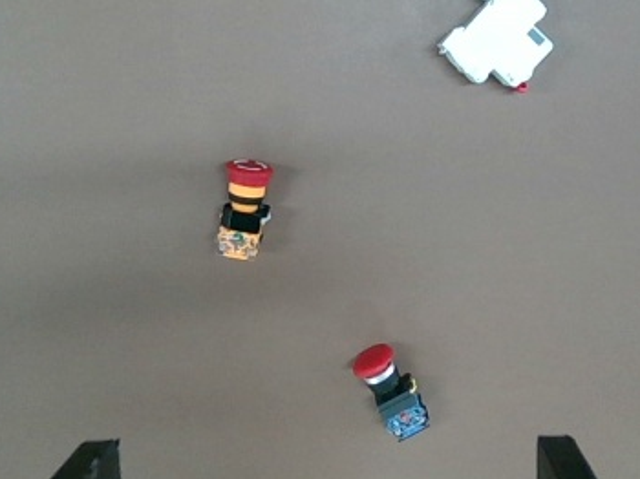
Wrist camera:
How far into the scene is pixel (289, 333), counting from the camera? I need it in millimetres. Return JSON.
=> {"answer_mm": 629}
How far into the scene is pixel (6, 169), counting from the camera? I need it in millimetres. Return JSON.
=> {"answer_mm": 603}
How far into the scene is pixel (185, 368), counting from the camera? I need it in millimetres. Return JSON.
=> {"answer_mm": 641}
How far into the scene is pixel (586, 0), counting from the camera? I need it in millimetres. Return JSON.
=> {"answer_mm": 549}
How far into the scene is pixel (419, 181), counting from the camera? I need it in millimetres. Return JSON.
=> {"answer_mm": 591}
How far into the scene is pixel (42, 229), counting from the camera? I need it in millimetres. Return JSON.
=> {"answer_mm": 615}
